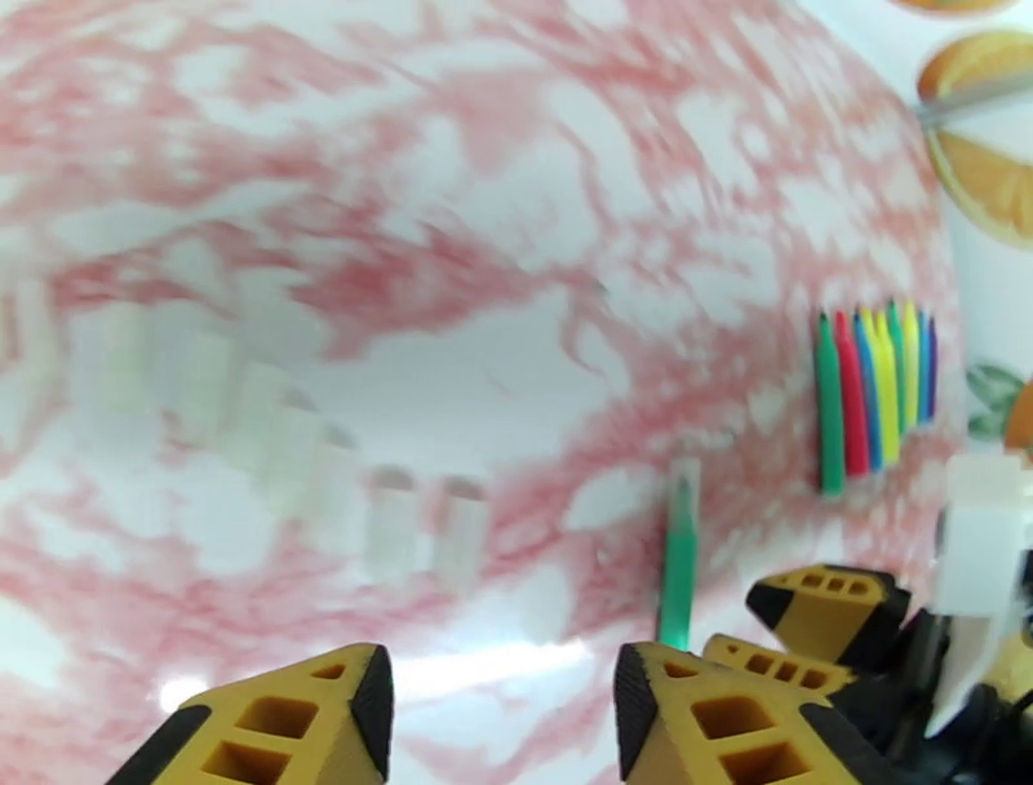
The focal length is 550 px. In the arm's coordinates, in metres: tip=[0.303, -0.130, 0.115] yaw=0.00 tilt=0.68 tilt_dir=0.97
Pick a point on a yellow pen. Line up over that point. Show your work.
Yellow pen: pixel (887, 366)
Where the gripper would land: (380, 551)
Gap right in the image ~ 0.369 m
Gap up in the image ~ 0.093 m
Image right, in the arm's axes = (cos(yaw), sin(yaw)) = (cos(0.00), sin(0.00)) = (1.000, 0.000)
Image up, in the arm's axes = (-sin(yaw), cos(yaw)) = (0.000, 1.000)
Move = gap right * image right + gap up * image up = 0.369 * (1.000, 0.000) + 0.093 * (0.000, 1.000) = (0.369, 0.093) m
Target = tip + move = (0.303, -0.130) + (0.369, 0.093) = (0.672, -0.037) m
Length of the move = sqrt(0.369**2 + 0.093**2) = 0.381 m
Lined up before moving (within 0.02 m)? 0.381 >= 0.02, so no
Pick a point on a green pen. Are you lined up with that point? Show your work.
Green pen: pixel (827, 355)
Where the gripper would land: (380, 551)
Gap right in the image ~ 0.273 m
Gap up in the image ~ 0.092 m
Image right, in the arm's axes = (cos(yaw), sin(yaw)) = (cos(0.00), sin(0.00)) = (1.000, 0.000)
Image up, in the arm's axes = (-sin(yaw), cos(yaw)) = (0.000, 1.000)
Move = gap right * image right + gap up * image up = 0.273 * (1.000, 0.000) + 0.092 * (0.000, 1.000) = (0.273, 0.092) m
Target = tip + move = (0.303, -0.130) + (0.273, 0.092) = (0.576, -0.038) m
Length of the move = sqrt(0.273**2 + 0.092**2) = 0.288 m
Lined up (within 0.02 m)? 0.288 >= 0.02, so no
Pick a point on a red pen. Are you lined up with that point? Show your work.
Red pen: pixel (855, 421)
Where the gripper would land: (380, 551)
Gap right in the image ~ 0.313 m
Gap up in the image ~ 0.050 m
Image right, in the arm's axes = (cos(yaw), sin(yaw)) = (cos(0.00), sin(0.00)) = (1.000, 0.000)
Image up, in the arm's axes = (-sin(yaw), cos(yaw)) = (0.000, 1.000)
Move = gap right * image right + gap up * image up = 0.313 * (1.000, 0.000) + 0.050 * (0.000, 1.000) = (0.313, 0.050) m
Target = tip + move = (0.303, -0.130) + (0.313, 0.050) = (0.616, -0.080) m
Length of the move = sqrt(0.313**2 + 0.050**2) = 0.317 m
Lined up (within 0.02 m)? 0.317 >= 0.02, so no
